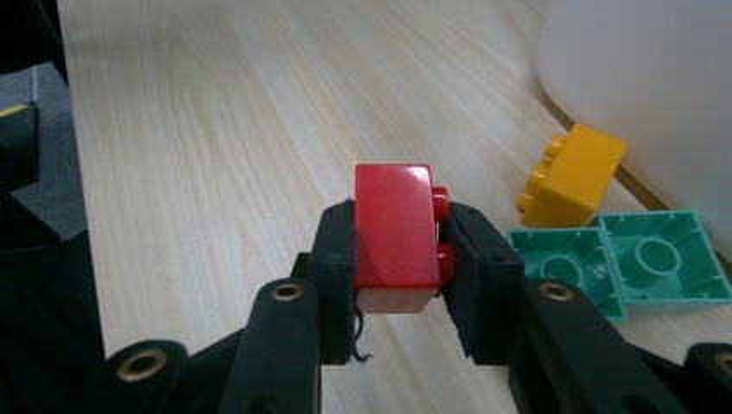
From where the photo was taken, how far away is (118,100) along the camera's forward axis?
21.9 centimetres

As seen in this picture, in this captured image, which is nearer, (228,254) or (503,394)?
(503,394)

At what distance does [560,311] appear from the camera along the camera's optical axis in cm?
6.4

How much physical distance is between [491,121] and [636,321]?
0.102m

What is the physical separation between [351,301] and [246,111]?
0.158 m

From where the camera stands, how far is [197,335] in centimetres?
14.9

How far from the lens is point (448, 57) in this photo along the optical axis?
205 mm

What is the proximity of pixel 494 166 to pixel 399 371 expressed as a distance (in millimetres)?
97

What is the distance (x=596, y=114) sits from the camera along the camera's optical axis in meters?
0.149

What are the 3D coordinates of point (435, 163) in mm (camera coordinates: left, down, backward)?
(-33, -20, -174)

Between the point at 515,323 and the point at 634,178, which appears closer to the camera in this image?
the point at 515,323

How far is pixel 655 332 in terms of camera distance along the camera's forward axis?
13.1 centimetres

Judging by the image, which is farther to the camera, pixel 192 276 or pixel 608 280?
pixel 192 276

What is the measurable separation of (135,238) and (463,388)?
0.155 m

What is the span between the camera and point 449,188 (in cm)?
16.7

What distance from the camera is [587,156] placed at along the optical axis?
131mm

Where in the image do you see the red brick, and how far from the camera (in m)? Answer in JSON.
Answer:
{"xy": [396, 238], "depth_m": 0.091}

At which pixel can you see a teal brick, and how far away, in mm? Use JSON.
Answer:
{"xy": [622, 261], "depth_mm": 130}

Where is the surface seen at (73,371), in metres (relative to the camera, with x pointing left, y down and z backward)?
(0.169, 0.096, -0.215)

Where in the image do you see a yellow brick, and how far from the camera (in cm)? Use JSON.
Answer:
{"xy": [574, 175], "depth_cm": 12.9}
